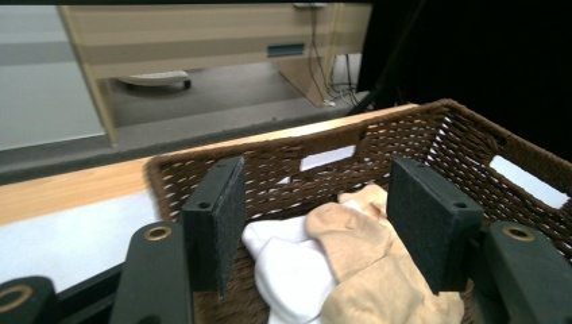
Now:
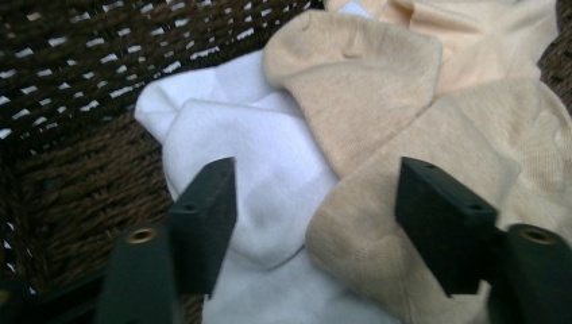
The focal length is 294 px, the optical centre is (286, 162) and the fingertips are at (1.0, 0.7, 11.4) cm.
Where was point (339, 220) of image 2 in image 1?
[338, 300]
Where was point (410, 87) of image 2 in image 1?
[374, 248]
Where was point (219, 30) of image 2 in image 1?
[286, 199]
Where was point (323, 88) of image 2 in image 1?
[335, 242]
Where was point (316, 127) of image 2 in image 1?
[331, 259]
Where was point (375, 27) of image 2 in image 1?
[362, 216]
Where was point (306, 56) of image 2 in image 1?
[327, 223]
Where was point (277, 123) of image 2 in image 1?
[312, 255]
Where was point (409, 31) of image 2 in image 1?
[377, 222]
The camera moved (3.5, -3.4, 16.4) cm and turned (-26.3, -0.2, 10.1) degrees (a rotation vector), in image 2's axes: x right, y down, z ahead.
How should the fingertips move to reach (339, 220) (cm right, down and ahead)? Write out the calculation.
Match in image 1: (338, 300)
Lens distortion: small
Corrected for the turn = (338, 300) rotated by (26.3, 0.2, -10.1) degrees = (344, 147)
Parallax in y = 147 - 220 = -73 px
Pixels from centre = 147 - 162 = -15 px
Depth = (focal length × move down - pixels from centre × move ahead) / parallax = (294 × (-3.4) - (-15) × 16.4) / (-73) = (-999.6 - (-246)) / (-73) = -753.6 / (-73) = 10.3 cm
Right of the camera = (x - centre x) × depth / focal length = (339 - 286) × 10.3 / 294 = 1.9 cm
Down from the camera = (y - centre y) × depth / focal length = (220 - 162) × 10.3 / 294 = 2.0 cm
From the fingertips = (right, down, depth) - fingertips = (1.9, 2.0, 10.3) - (1.0, 0.7, 11.4) = (0.9, 1.3, -1.1) cm
Is that point where the fingertips would close? yes
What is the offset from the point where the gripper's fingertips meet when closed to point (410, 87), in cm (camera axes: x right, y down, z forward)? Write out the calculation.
Match in image 1: (374, 248)
Lens distortion: small
Corrected for the turn = (374, 248) rotated by (26.3, 0.2, -10.1) degrees = (375, 94)
Parallax in x = 375 - 410 = -35 px
Pixels from centre = 375 - 286 = 89 px
Depth = (focal length × move right - pixels from centre × move ahead) / parallax = (294 × 3.5 - 89 × 16.4) / (-35) = (1029 - 1459.6) / (-35) = -430.6 / (-35) = 12.3 cm
Right of the camera = (x - centre x) × depth / focal length = (410 - 286) × 12.3 / 294 = 5.2 cm
Down from the camera = (y - centre y) × depth / focal length = (87 - 162) × 12.3 / 294 = -3.1 cm
From the fingertips = (right, down, depth) - fingertips = (5.2, -3.1, 12.3) - (1.0, 0.7, 11.4) = (4.2, -3.8, 0.9) cm
Is that point where the fingertips would close? no
